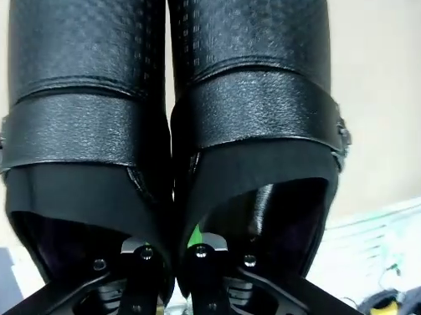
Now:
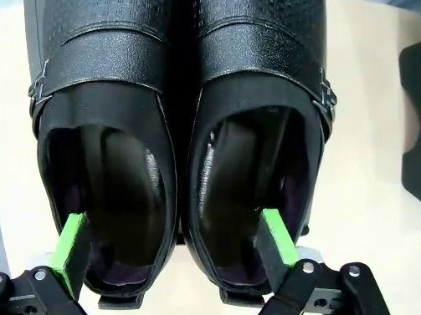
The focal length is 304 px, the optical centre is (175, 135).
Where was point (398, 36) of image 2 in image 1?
out of view
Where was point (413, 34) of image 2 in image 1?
out of view
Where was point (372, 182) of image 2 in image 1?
out of view
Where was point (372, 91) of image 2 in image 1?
out of view
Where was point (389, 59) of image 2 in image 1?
out of view
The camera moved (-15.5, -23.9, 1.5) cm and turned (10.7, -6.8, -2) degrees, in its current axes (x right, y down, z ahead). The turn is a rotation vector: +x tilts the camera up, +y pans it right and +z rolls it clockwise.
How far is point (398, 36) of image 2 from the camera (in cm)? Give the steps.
Match in image 1: out of view, so can't triangulate
Depth by eye: about 28.2 cm
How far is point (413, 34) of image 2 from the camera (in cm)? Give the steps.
Match in image 1: out of view, so can't triangulate
Depth by eye: about 28.0 cm
